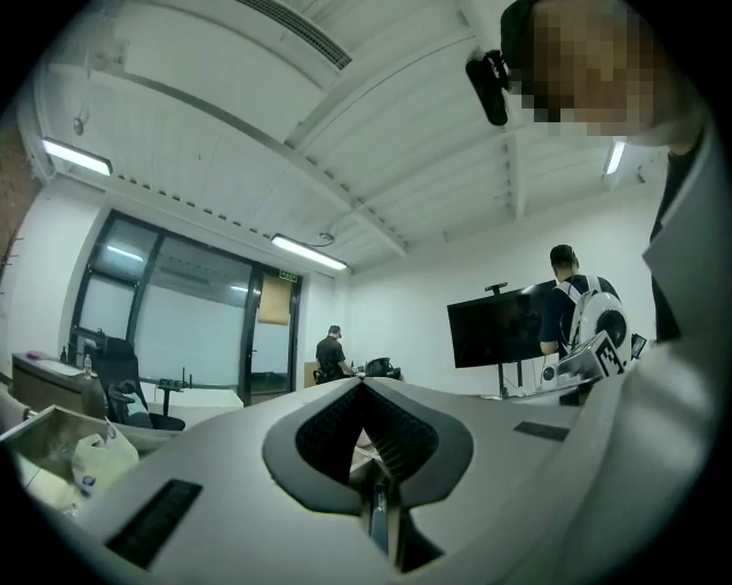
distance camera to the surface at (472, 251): 2.6 m
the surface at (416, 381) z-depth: 2.5 m
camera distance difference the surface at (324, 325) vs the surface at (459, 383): 1.3 m
